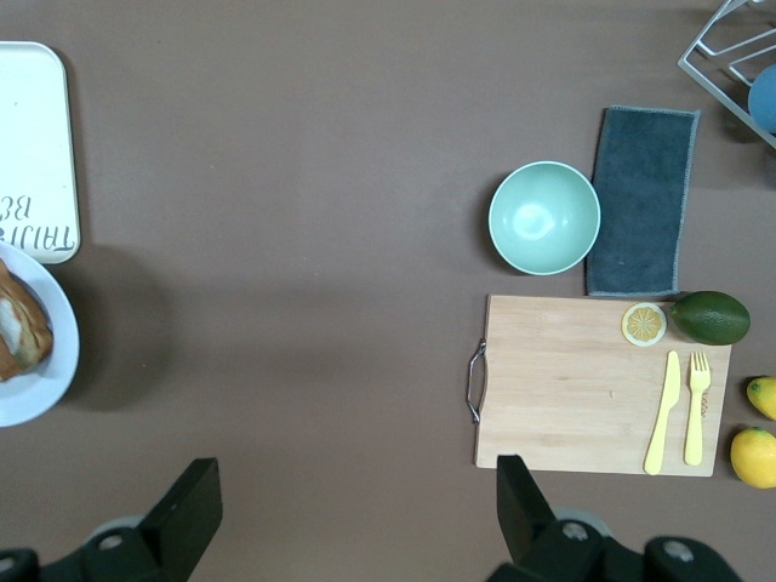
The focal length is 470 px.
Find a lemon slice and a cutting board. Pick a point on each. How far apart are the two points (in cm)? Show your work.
Lemon slice: at (645, 324), depth ≈ 60.7 cm
Cutting board: at (570, 400), depth ≈ 62.1 cm
Offset in the image plane ≈ 13.8 cm
Depth offset = 62.1 − 60.7 = 1.4 cm
Distance = √(offset in the image plane² + depth offset²) = √(13.8² + 1.4²) = 13.9 cm
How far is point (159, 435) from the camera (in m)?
0.63
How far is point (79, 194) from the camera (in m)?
0.59
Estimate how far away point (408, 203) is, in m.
0.59
